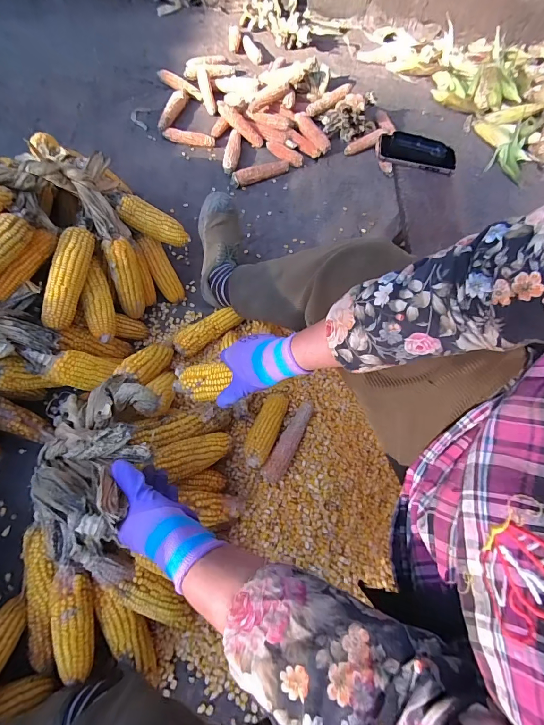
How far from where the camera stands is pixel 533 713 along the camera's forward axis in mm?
161

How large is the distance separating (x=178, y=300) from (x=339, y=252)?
0.493 metres

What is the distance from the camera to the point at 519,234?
0.275 meters

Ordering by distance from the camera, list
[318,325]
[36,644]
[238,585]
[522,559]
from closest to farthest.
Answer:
[522,559] → [238,585] → [318,325] → [36,644]

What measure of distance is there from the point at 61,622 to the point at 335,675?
43.1 cm

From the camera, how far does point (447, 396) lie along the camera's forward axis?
1.393 feet

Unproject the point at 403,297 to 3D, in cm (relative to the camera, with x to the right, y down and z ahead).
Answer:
(12.7, -6.5, 35.5)

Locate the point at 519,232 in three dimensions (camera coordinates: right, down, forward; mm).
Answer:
(184, -99, 275)

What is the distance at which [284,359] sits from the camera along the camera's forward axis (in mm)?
447

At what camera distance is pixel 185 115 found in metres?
1.146

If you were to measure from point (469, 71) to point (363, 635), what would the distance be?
6.617ft

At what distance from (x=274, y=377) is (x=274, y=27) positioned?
1.761 metres

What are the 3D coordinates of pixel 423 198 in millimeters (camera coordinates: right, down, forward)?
(305, -336, 728)

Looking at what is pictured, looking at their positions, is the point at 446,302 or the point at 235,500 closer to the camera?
the point at 446,302

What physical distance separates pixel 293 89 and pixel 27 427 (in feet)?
4.254

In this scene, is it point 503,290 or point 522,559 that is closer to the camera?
point 522,559

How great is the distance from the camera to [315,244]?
998 mm

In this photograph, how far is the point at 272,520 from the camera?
65.1 cm

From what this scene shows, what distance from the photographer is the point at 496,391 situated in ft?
1.336

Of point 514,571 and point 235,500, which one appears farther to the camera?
point 235,500

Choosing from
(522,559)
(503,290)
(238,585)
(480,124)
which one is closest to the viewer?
(522,559)

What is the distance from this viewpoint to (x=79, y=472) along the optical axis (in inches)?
18.97

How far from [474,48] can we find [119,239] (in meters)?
1.993
